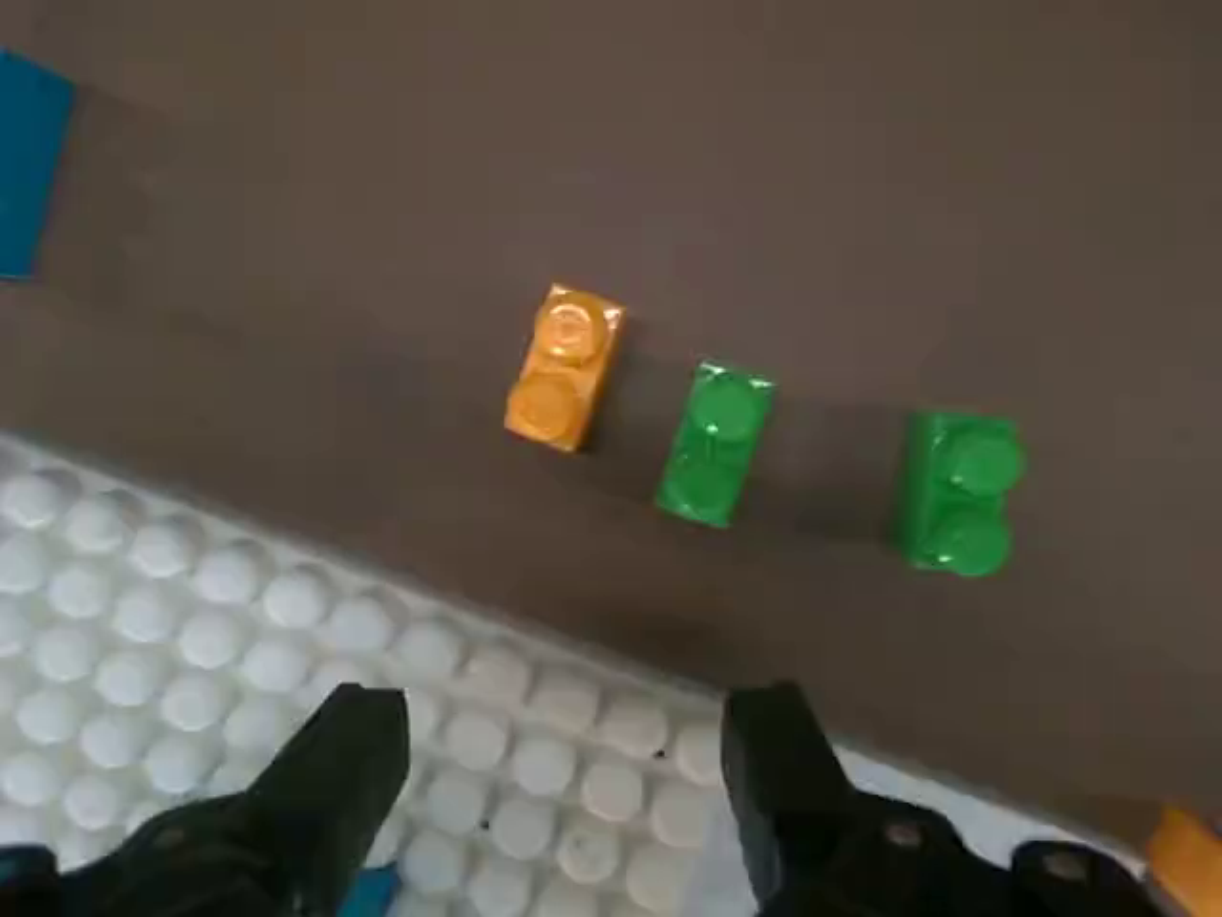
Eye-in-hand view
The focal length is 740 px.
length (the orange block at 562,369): 59 mm
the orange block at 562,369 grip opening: 34 mm
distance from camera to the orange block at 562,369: 290 mm
